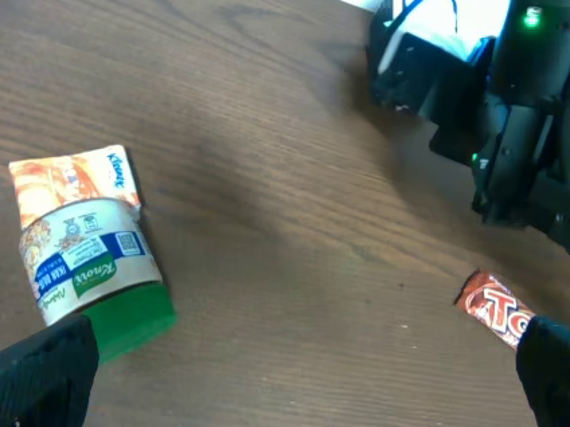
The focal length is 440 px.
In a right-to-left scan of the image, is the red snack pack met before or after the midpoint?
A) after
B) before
B) before
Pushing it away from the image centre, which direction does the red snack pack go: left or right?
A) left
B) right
B) right
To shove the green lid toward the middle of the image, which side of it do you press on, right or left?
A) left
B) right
A) left
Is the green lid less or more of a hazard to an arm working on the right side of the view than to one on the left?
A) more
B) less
B) less
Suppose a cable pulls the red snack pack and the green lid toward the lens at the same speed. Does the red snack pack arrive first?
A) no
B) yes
A) no
